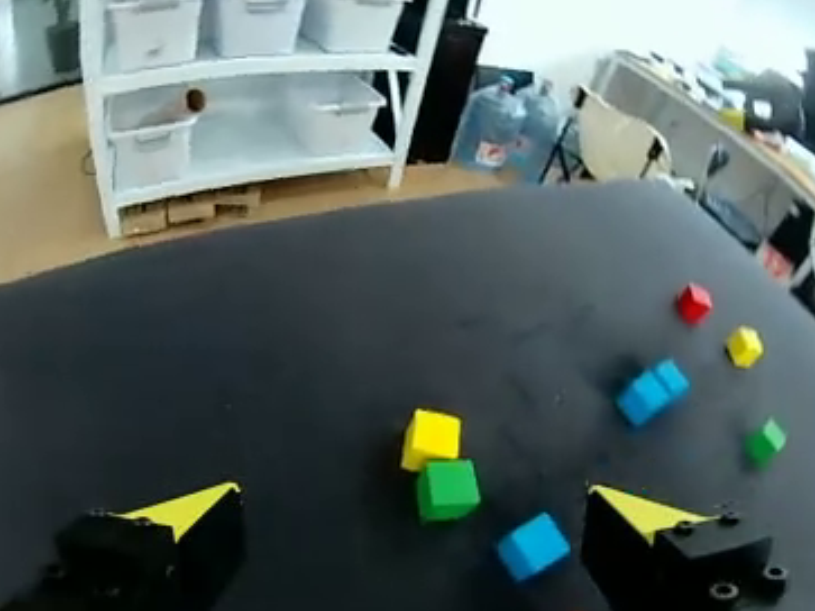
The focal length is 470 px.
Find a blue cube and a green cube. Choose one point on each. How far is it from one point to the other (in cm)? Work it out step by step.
Blue cube: pixel (533, 546), depth ≈ 25.4 cm
Green cube: pixel (447, 495), depth ≈ 26.8 cm
Gap across the image ≈ 6.0 cm
Depth gap = 26.8 − 25.4 = 1.4 cm
Distance = √(gap across the image² + depth gap²) = √(6.0² + 1.4²) = 6.2 cm
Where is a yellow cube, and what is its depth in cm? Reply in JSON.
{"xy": [432, 434], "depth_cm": 29.5}
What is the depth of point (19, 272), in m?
1.196
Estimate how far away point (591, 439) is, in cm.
35.4
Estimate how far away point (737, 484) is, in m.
0.345
